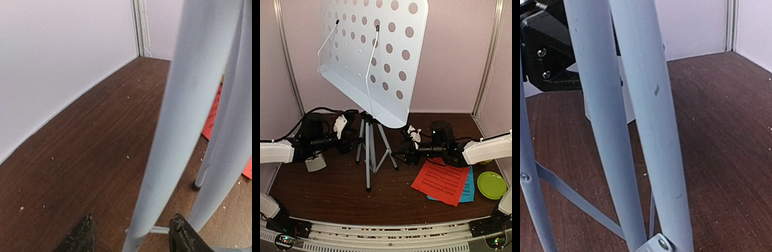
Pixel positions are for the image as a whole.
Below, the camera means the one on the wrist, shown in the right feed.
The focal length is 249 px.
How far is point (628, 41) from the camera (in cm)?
6.8
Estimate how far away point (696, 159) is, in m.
0.359
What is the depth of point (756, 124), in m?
0.412
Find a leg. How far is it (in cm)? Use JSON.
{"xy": [646, 126], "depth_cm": 8.1}
